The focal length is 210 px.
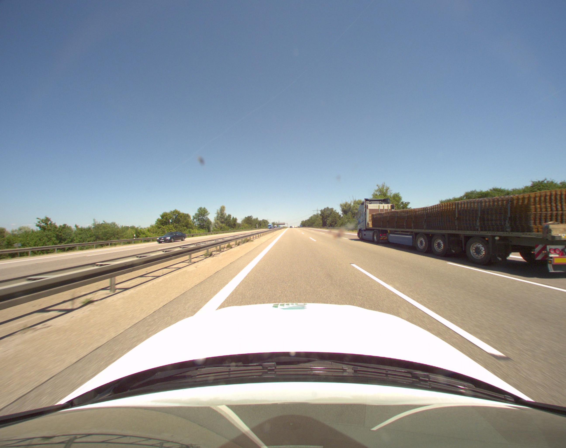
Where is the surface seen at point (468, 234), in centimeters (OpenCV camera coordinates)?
(717, 46, 836)

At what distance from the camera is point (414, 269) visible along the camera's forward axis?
713 centimetres

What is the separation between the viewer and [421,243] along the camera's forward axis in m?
11.1

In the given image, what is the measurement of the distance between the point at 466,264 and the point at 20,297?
11.5m

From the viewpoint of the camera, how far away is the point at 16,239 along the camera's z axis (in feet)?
63.0

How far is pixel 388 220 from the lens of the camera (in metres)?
14.9

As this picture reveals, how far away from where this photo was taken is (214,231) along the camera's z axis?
2871 inches

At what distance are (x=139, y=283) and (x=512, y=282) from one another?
975 centimetres

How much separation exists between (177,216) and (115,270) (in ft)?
170

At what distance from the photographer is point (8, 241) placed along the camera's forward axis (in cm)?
1858

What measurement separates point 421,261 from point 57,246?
1167 inches

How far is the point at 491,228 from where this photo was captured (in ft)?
24.2

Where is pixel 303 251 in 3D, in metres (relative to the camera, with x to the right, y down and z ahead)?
(0.94, 1.62, 12.09)

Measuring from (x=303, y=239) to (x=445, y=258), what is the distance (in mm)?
13606

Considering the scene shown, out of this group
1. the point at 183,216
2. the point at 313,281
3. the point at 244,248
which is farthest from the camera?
the point at 183,216

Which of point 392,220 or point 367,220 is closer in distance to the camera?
point 392,220

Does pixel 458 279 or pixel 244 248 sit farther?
pixel 244 248

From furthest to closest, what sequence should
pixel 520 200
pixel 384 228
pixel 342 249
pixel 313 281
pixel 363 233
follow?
pixel 363 233 > pixel 384 228 > pixel 342 249 > pixel 520 200 > pixel 313 281

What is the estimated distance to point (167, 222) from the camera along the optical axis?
49.9 metres

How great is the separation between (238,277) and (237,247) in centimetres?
918

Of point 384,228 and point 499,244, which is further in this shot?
point 384,228

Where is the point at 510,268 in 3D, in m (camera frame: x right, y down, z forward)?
(7.13, 1.44, 6.75)

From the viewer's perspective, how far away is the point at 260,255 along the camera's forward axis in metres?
10.6
